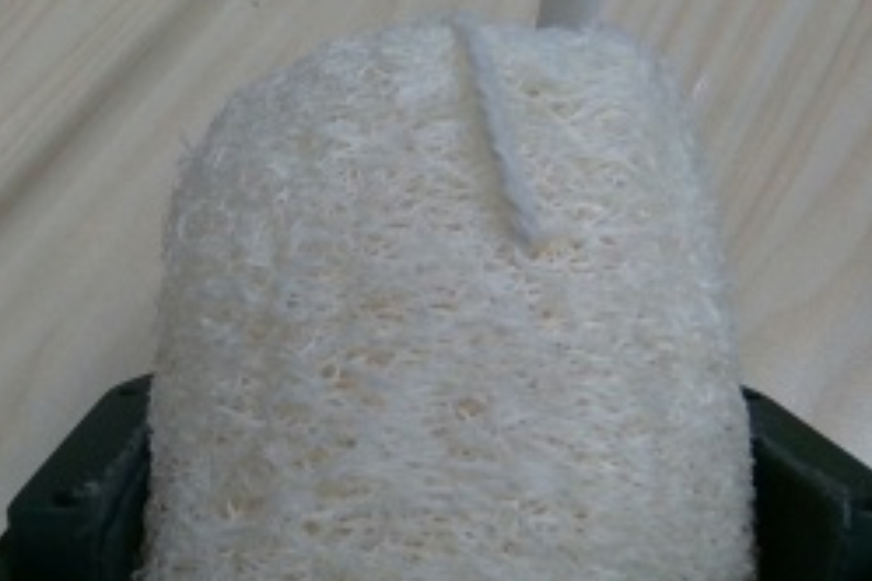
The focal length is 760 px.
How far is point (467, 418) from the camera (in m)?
0.053
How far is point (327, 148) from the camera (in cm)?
6.1
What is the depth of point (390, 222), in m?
0.057
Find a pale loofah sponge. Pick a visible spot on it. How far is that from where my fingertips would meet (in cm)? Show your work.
Where the fingertips would meet: at (425, 425), depth ≈ 11.4 cm
Pale loofah sponge: at (443, 411), depth ≈ 5.3 cm
Ahead = object depth − fingertip depth = 5.3 − 11.4 = -6.1 cm
Right of the fingertips ≈ -0.4 cm
Down from the fingertips ≈ -0.5 cm
Distance = √(ahead² + right² + down²) = √((-6.1)² + (-0.4)² + (-0.5)²) = 6.1 cm
